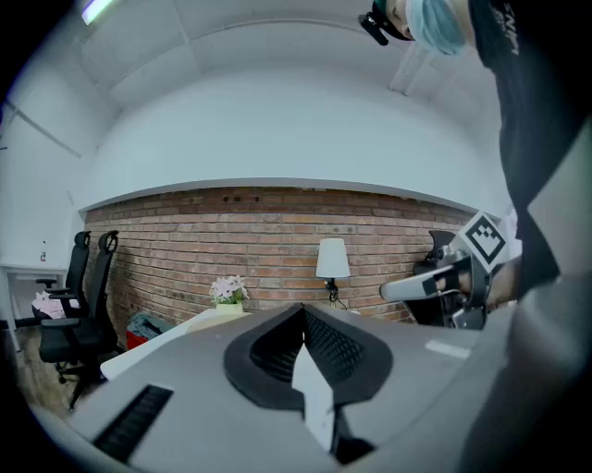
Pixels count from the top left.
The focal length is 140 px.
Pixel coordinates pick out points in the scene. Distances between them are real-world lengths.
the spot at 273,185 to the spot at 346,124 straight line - 617 millimetres
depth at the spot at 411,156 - 713 millimetres
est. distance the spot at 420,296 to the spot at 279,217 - 703 millimetres
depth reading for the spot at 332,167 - 670 millimetres
